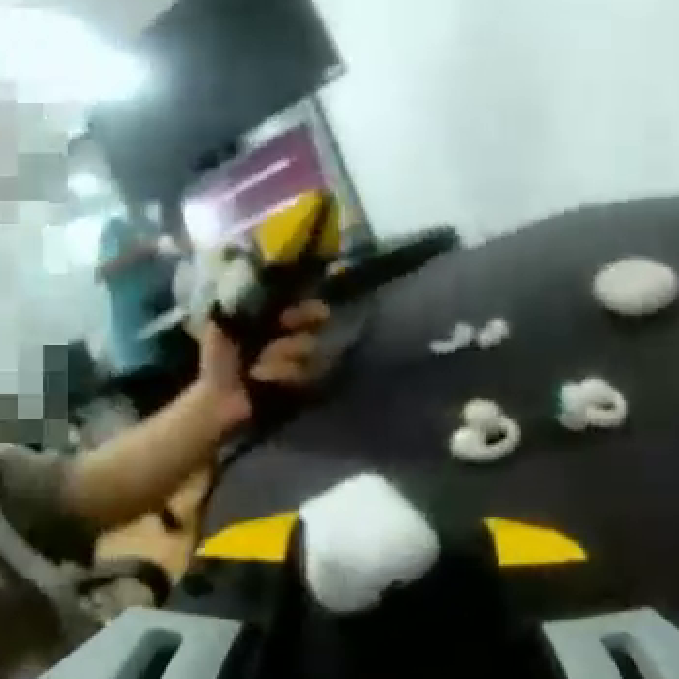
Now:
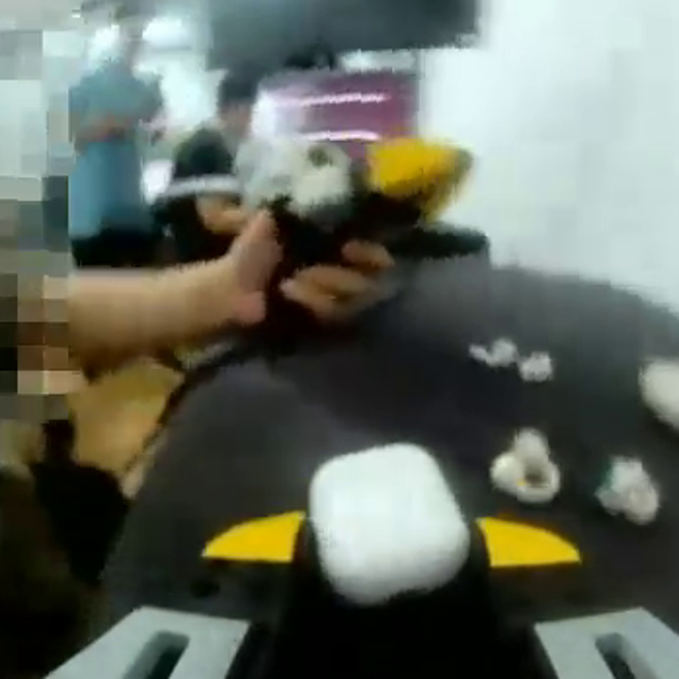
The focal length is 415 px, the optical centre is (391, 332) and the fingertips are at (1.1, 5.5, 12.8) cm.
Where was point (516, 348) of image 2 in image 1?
[471, 324]
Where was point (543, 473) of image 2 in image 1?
[502, 429]
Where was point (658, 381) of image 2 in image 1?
[612, 280]
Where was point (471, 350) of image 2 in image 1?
[432, 347]
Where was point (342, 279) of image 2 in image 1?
[297, 346]
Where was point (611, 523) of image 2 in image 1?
[577, 442]
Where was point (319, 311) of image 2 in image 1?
[289, 380]
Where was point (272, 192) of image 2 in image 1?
[205, 304]
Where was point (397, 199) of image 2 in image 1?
[292, 262]
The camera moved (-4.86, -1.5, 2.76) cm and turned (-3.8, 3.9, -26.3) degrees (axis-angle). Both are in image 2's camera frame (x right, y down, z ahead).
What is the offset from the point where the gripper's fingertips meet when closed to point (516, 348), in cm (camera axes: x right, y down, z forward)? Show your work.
In image 1: (471, 324)
Lens distortion: small
With the camera's turn undone = (471, 324) rotated by (3.8, -3.9, 26.3) degrees = (445, 327)
Shift in x = 445 - 516 = -71 px
Pixels from centre = 445 - 391 = 54 px
Depth = (focal length × move right - pixels from centre × move ahead) / shift = (415 × (-4.86) - 54 × 2.76) / (-71) = (-2016.9 - 149.04) / (-71) = -2165.94 / (-71) = 30.5 cm
Right of the camera ≈ 9.5 cm
Down from the camera ≈ 1.2 cm
Offset = (right, down, depth) - fingertips = (9.5, 1.2, 30.5) - (1.1, 5.5, 12.8) = (8.4, -4.3, 17.7) cm
Between the fingers? no
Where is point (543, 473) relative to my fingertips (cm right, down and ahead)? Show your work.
In image 1: (502, 429)
Lens distortion: too large to triangulate
Depth ≈ 15.7 cm
Right of the camera ≈ 6.3 cm
Down from the camera ≈ 5.8 cm
Offset = (right, down, depth) - fingertips = (6.3, 5.8, 15.7) - (1.1, 5.5, 12.8) = (5.2, 0.3, 2.9) cm
Between the fingers? no
